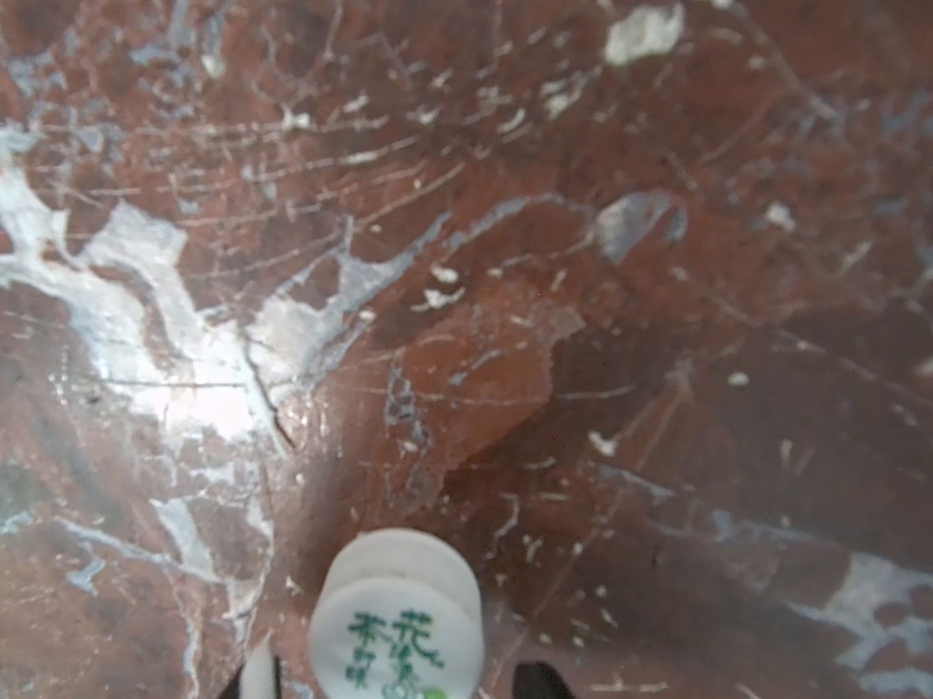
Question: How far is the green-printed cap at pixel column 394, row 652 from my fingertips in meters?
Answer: roughly 0.006 m

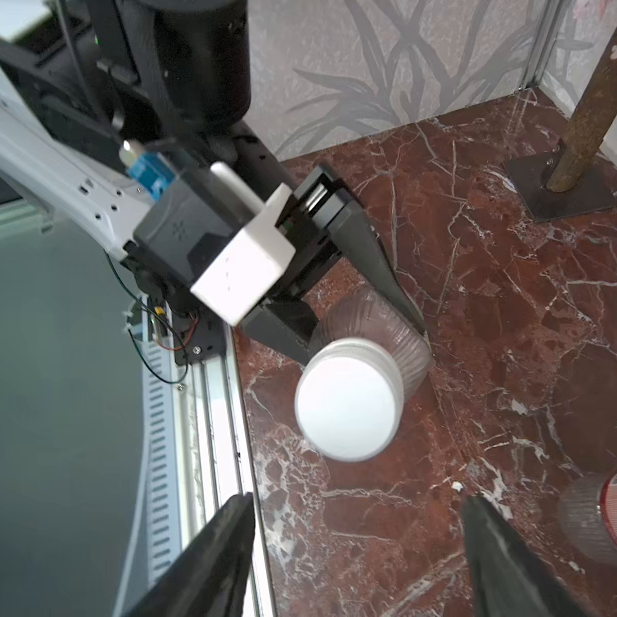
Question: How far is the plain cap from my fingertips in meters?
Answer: roughly 0.035 m

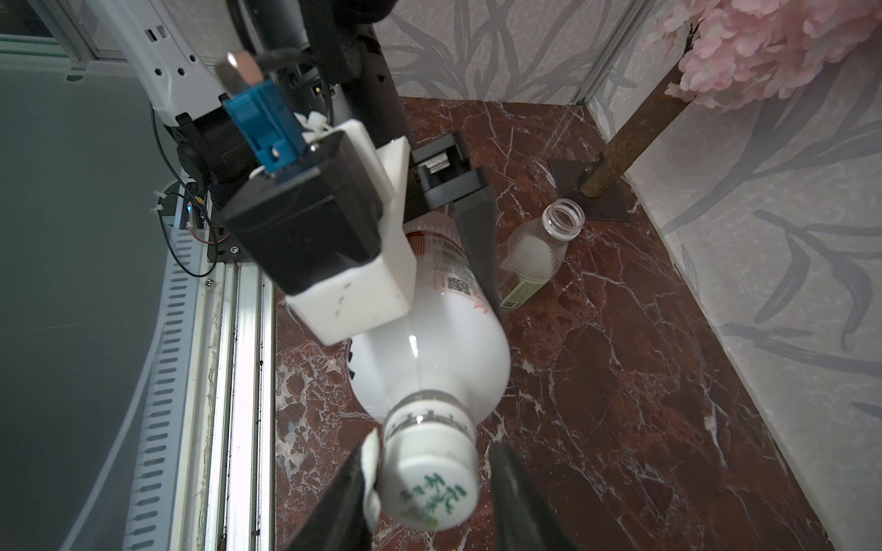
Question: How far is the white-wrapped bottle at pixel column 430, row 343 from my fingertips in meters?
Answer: roughly 0.036 m

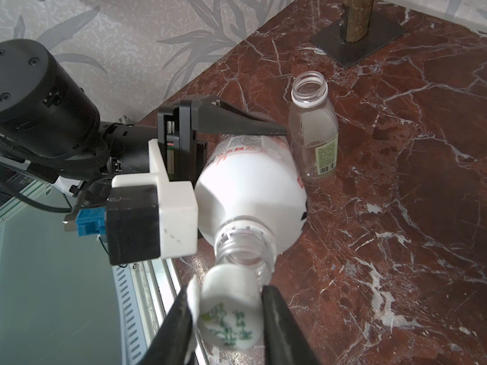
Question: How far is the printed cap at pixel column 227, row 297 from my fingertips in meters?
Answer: roughly 0.013 m

